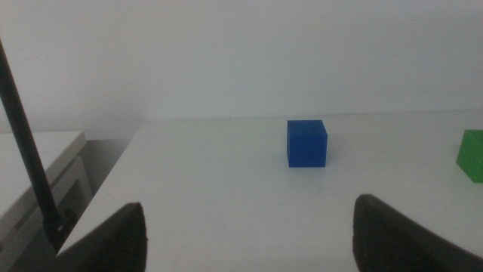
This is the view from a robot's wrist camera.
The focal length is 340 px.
### Measure how far the blue cube is from the gripper's fingertips. (in inches) Tell me briefly.
Measured from the fingertips, the blue cube is 14.0 in away.

